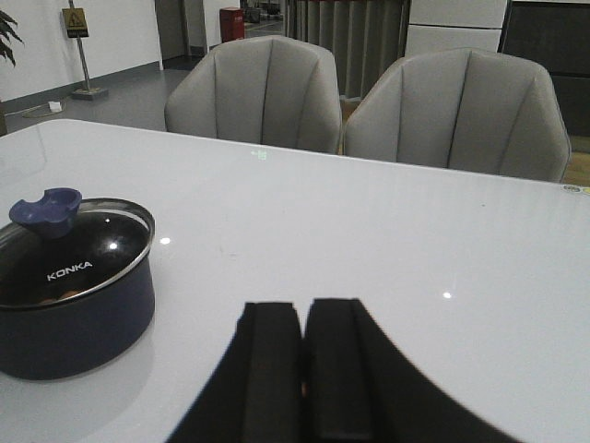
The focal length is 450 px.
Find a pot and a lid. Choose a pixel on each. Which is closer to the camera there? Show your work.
Pot: pixel (76, 290), depth ≈ 37.9 cm
Lid: pixel (68, 245), depth ≈ 41.8 cm
Depths: 37.9 < 41.8
Closer: pot
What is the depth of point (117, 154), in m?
0.91
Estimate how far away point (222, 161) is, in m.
0.88
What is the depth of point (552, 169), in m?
0.90
